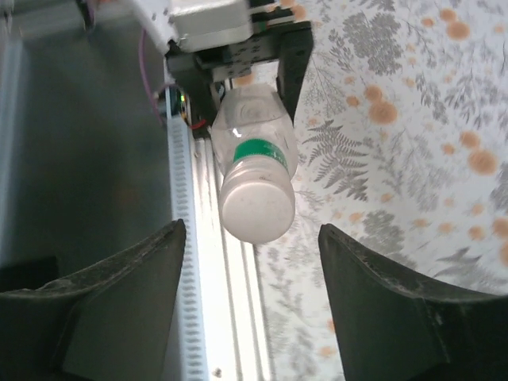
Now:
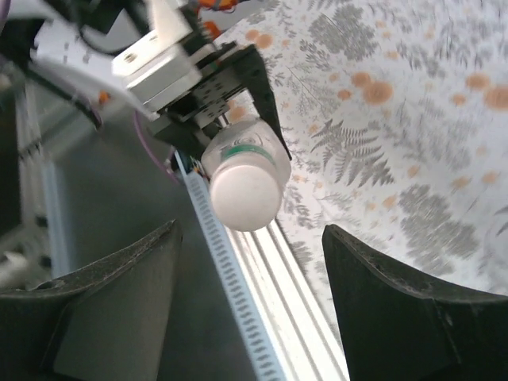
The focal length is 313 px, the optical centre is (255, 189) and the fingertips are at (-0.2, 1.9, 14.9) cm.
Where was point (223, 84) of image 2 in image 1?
[260, 48]
